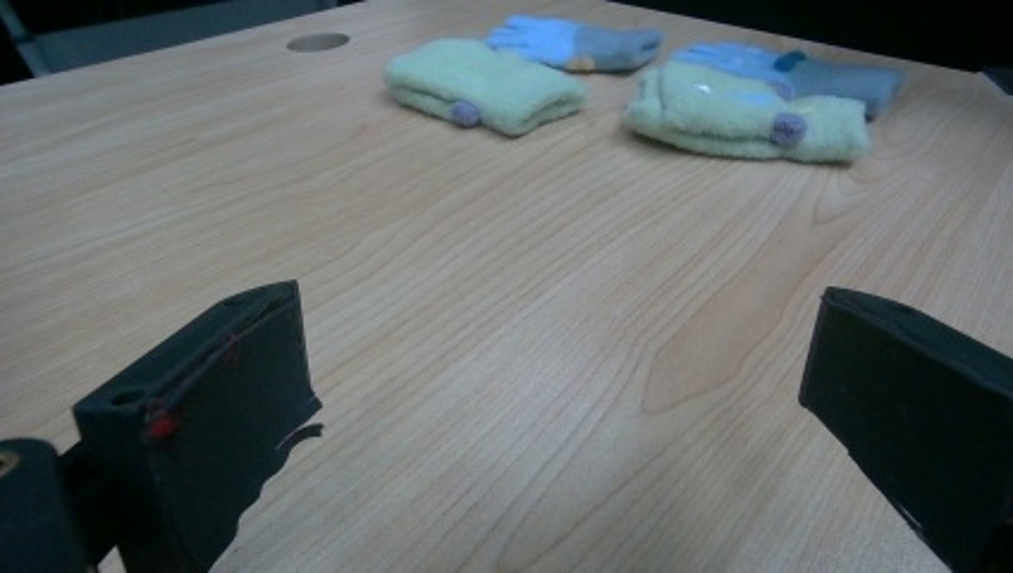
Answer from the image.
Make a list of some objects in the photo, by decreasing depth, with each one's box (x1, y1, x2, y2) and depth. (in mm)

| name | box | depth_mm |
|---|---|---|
| light green folded towel | [385, 38, 585, 136] | 293 |
| light green folded towel | [624, 62, 870, 162] | 251 |

